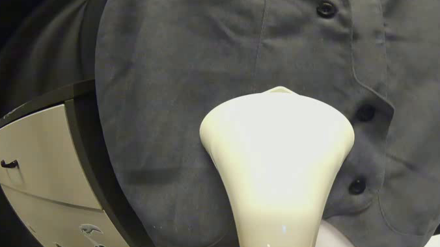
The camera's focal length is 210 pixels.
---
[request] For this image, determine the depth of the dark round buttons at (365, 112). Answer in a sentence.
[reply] It's about 145 mm away.
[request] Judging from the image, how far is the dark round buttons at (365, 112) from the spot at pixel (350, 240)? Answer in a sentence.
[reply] It's about 139 mm.
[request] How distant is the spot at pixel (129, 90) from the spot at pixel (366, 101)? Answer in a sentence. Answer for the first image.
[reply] It comes to 201 mm.
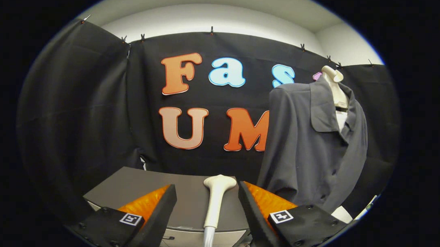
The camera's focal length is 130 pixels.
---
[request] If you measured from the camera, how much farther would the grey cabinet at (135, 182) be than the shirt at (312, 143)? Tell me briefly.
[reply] 119 mm more distance.
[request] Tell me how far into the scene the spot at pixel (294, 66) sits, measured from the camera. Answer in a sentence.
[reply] It's roughly 891 mm from the lens.
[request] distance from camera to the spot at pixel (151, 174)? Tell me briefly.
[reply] Looks like 484 mm.
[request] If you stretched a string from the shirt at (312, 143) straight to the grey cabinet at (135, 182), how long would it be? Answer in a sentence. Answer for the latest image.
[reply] It's about 611 mm.
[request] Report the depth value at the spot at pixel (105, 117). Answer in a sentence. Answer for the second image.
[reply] The depth is 668 mm.
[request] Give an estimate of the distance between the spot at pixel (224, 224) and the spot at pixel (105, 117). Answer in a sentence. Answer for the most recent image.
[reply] It comes to 978 mm.
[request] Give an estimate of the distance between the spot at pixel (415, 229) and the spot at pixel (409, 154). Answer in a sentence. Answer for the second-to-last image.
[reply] That's roughly 101 mm.
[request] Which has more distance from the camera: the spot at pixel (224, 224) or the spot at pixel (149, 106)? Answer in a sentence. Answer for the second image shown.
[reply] It's the spot at pixel (149, 106).
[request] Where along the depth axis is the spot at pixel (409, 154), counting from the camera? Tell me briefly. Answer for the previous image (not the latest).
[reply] Maybe 130 mm.
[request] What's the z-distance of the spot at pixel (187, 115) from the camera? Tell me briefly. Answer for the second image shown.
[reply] Looks like 920 mm.
